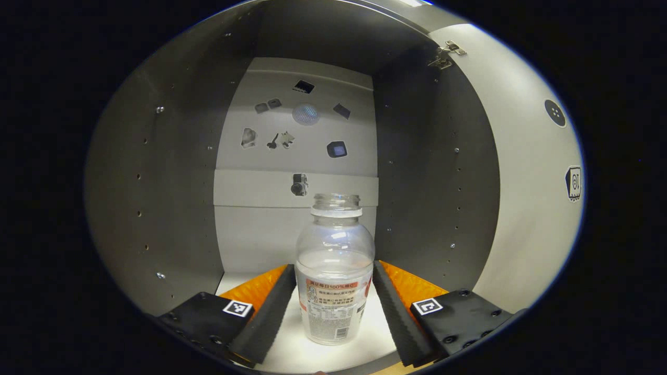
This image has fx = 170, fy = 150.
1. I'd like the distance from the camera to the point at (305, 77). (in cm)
34.5 cm
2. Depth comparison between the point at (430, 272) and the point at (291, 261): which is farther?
The point at (291, 261)
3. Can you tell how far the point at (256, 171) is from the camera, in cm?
29.1 cm
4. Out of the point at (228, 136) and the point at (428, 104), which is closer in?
The point at (428, 104)
